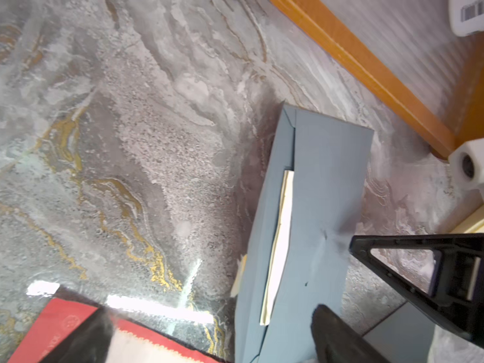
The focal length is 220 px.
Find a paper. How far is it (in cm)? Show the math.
Location: (283, 231)
Endpoints: (267, 324), (292, 171)
Apparent span = sqrt((292 - 267)**2 + (324 - 171)**2) = 155 px
Real span ~ 12.9 cm
Distance = focal length * real span / apparent span = 220 * 12.9 / 155 = 18.3 cm
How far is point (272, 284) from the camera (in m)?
0.191
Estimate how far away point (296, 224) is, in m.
0.192
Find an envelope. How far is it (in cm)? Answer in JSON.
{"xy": [322, 147], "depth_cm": 19.2}
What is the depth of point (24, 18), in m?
0.116
